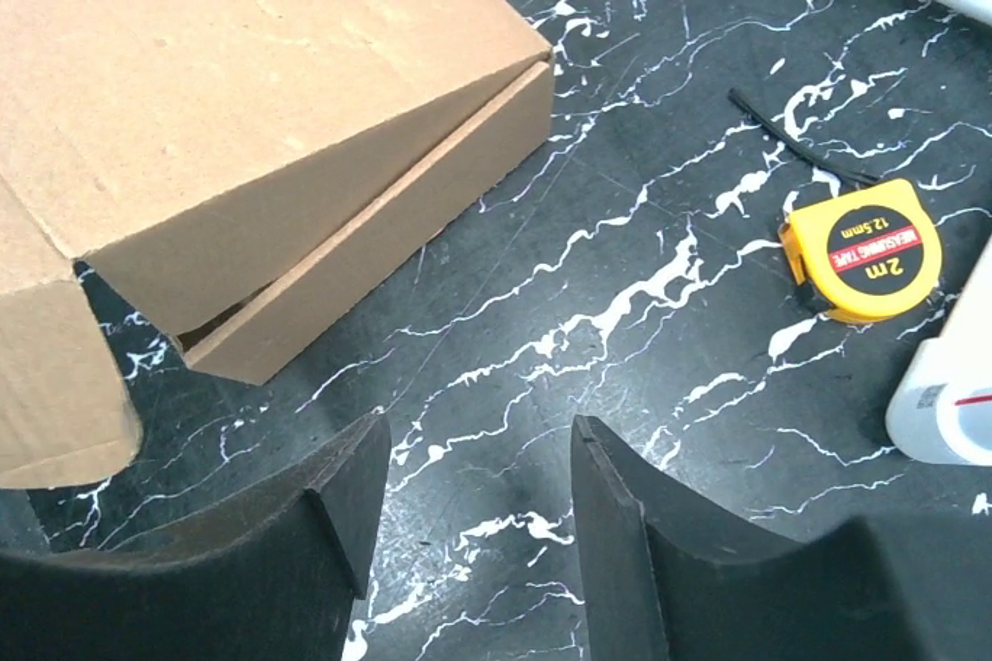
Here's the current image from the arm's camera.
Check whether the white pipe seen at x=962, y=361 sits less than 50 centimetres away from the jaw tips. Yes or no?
yes

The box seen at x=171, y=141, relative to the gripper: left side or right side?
left

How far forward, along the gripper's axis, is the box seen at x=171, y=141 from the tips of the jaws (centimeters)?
approximately 8.1 centimetres

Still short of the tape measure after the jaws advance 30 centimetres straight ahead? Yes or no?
no

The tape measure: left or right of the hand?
right

